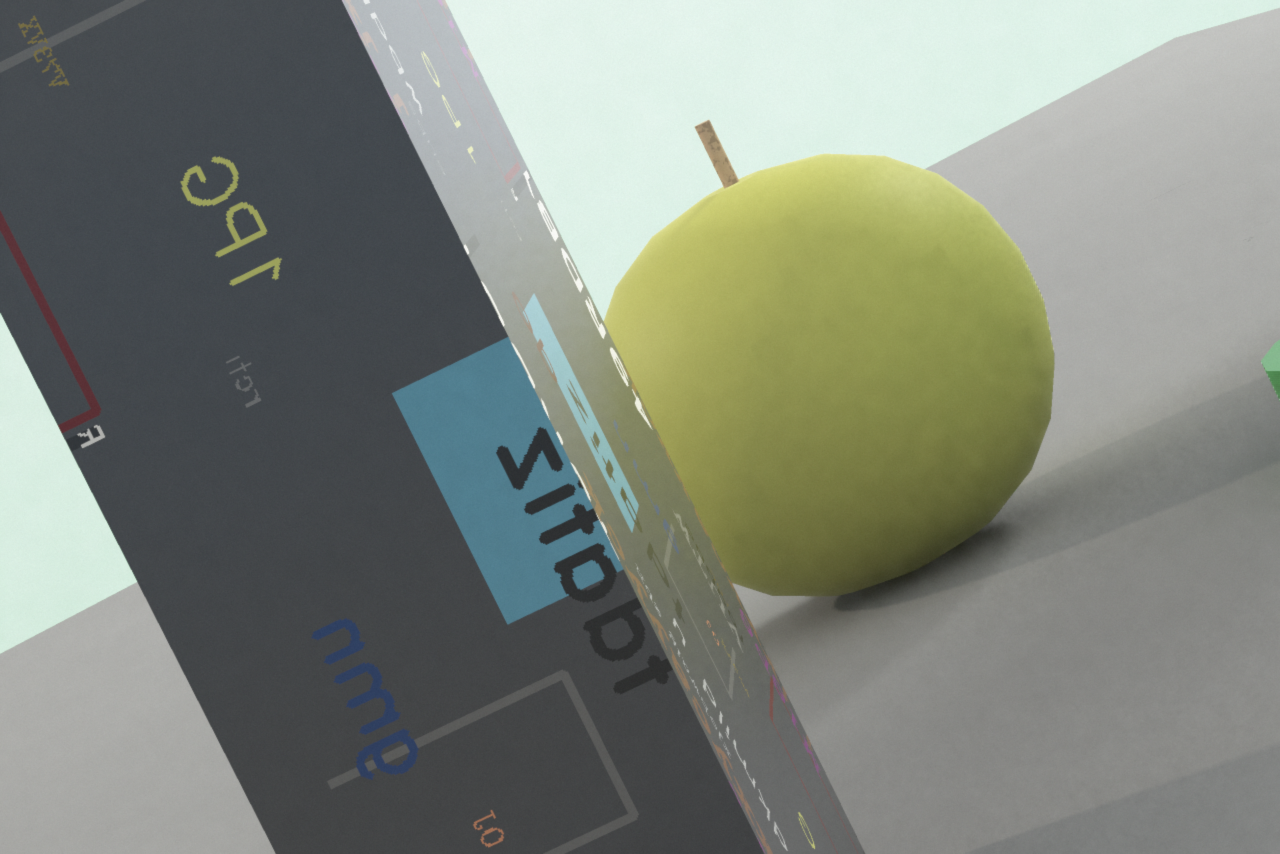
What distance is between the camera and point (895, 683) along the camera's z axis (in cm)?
54.4

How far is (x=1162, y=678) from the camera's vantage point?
476 millimetres

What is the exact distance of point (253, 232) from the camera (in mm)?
353

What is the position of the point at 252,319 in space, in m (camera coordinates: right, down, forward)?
(-0.033, -0.009, 0.354)

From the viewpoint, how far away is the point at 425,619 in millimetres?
357

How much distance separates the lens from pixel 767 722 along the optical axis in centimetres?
41.2

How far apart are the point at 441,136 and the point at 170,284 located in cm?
3.3

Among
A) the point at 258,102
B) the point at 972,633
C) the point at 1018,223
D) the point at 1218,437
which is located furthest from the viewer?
the point at 1018,223

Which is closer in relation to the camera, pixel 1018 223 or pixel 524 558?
pixel 524 558

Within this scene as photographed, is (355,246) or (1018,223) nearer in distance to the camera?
(355,246)

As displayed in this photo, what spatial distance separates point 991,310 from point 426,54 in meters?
0.213

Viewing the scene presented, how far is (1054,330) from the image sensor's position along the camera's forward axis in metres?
0.788

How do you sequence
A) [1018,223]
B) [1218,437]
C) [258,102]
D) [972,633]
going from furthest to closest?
[1018,223]
[1218,437]
[972,633]
[258,102]

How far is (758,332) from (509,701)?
0.761 feet

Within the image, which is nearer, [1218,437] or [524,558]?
[524,558]

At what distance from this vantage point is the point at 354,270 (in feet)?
1.160

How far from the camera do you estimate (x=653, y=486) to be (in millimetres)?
412

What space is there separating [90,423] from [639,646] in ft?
0.167

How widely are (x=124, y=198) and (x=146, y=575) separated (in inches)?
1.29

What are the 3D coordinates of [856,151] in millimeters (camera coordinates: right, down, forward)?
(180, -229, 3438)

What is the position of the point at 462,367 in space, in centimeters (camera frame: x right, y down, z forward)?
(-1.5, -0.5, 35.4)

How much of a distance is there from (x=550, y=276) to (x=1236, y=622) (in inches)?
4.56

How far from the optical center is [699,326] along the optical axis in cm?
59.0
